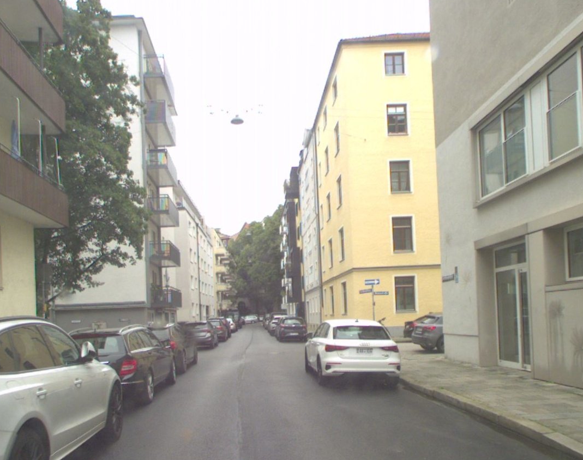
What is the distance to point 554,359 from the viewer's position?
9887mm

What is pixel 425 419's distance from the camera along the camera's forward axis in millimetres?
7594

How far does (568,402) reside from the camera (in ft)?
26.1

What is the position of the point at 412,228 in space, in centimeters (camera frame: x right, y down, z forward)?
(662, 5, 3073)

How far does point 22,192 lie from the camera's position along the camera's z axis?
12088 millimetres

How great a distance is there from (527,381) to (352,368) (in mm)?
3270

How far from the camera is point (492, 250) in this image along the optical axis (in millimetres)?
13386

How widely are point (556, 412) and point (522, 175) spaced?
564cm

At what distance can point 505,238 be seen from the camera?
11882mm

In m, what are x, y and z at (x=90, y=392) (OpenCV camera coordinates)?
(-2.21, 1.75, 5.43)

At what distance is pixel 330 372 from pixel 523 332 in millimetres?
4368

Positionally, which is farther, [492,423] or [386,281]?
[386,281]

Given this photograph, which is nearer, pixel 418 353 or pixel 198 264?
pixel 418 353

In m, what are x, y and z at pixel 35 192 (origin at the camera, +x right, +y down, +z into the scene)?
(-6.37, -0.89, 12.88)

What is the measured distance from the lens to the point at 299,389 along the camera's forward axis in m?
10.6

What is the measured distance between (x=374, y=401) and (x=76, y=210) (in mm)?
11939

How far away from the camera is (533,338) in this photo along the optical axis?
34.9ft

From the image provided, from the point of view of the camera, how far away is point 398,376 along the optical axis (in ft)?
36.7

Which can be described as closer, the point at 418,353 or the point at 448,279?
the point at 448,279

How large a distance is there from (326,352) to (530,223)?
468cm

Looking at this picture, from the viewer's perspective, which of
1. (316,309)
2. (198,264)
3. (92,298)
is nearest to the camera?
(92,298)

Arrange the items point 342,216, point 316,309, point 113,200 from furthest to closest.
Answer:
point 316,309 > point 342,216 > point 113,200

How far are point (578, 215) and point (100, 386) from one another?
26.6 ft
